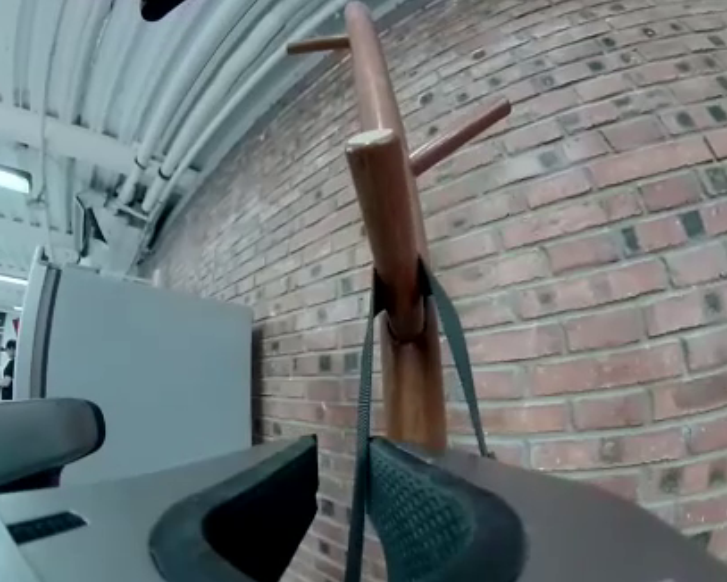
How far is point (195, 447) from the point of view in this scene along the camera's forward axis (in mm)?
493

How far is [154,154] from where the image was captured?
49.05 inches

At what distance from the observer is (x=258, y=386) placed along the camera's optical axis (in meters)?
0.74

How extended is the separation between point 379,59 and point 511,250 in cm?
34.2

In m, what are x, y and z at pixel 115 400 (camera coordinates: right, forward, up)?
(-0.481, 0.376, -0.216)

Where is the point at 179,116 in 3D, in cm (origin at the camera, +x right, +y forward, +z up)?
(-106.8, 123.2, 106.2)

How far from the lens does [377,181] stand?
0.09 metres

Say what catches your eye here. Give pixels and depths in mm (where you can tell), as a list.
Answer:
- peg (402,291): 111 mm
- strap (365,434)

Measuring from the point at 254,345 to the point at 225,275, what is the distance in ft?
1.26

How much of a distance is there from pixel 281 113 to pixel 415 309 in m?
1.26

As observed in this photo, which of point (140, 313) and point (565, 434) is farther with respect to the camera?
point (140, 313)

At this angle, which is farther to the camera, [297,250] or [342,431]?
[297,250]

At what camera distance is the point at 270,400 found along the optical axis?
0.70m

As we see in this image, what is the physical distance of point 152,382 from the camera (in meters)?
0.45

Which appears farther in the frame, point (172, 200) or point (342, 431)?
point (172, 200)

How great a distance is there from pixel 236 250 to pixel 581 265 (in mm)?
1044

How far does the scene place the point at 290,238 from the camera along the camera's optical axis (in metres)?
0.78

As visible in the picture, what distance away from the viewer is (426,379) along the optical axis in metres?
0.12
